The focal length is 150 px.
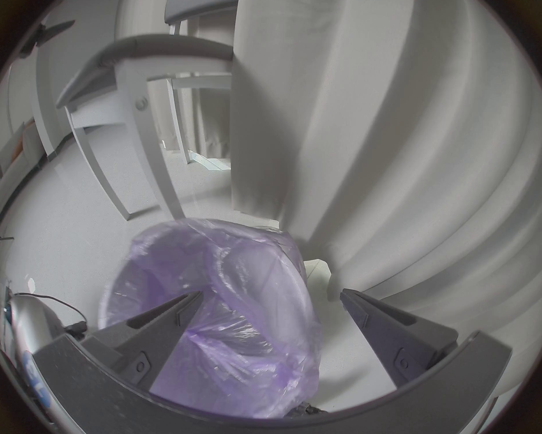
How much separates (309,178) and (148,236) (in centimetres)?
24.6

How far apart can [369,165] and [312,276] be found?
338 mm

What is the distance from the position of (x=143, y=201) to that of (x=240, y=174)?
426 mm

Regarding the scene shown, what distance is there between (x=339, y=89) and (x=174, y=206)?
0.297m

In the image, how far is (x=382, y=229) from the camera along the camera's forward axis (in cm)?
20.8

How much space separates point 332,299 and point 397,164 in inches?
12.37

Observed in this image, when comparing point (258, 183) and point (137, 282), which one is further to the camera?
point (258, 183)

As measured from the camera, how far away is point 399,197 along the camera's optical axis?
17.4 centimetres

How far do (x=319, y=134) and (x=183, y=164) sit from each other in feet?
2.136

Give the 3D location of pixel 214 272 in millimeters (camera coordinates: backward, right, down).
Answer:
(-164, -67, 65)

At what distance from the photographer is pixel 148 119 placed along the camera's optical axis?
119 mm

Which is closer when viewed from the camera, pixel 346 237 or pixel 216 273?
pixel 216 273

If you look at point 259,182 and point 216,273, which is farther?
point 259,182

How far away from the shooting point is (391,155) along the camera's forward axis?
5.69 inches

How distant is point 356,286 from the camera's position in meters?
0.242

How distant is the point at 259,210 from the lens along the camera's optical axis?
43.4 cm

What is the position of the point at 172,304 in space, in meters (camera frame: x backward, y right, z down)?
(-0.063, -0.053, 0.046)

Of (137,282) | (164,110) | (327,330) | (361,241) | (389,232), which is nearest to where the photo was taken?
(137,282)

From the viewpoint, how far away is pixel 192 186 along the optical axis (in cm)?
54.1

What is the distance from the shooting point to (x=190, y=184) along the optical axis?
548 millimetres

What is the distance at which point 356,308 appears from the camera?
7.1 cm

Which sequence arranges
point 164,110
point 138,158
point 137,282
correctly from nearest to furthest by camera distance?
point 137,282 → point 138,158 → point 164,110

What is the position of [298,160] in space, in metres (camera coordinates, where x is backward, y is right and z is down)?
(-0.289, 0.056, -0.115)
